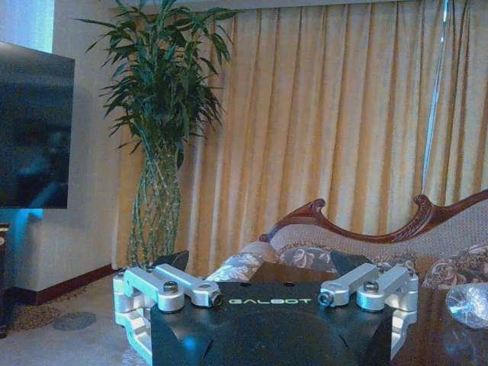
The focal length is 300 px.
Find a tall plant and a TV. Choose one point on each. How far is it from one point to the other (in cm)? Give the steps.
Tall plant: pixel (160, 88), depth ≈ 178.6 cm
TV: pixel (36, 78), depth ≈ 176.3 cm
Offset across the image ≈ 73.5 cm
Depth offset = 178.6 − 176.3 = 2.3 cm
Straight-line distance = √(offset across the image² + depth offset²) = √(73.5² + 2.3²) = 73.5 cm
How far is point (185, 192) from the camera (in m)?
2.58
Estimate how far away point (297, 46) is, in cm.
234.7
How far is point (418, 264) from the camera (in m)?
1.51
